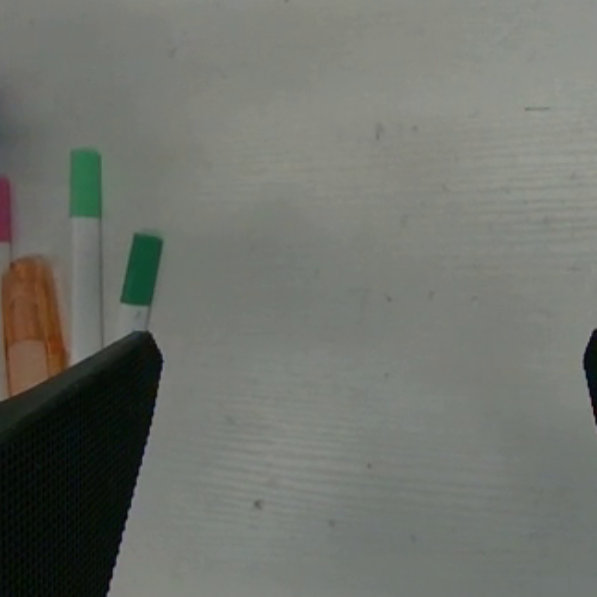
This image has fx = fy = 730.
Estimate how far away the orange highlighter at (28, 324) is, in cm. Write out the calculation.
Real span ≈ 2.4 cm
Edge pixels: (4, 327), (60, 322)
Apparent span = sqrt((60 - 4)^2 + (327 - 322)^2) = 56 px
Distance from the camera = focal length * real span / apparent span = 730 * 2.4 / 56 = 31.3 cm
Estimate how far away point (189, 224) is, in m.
0.312
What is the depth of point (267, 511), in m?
0.296
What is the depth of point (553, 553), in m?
0.269
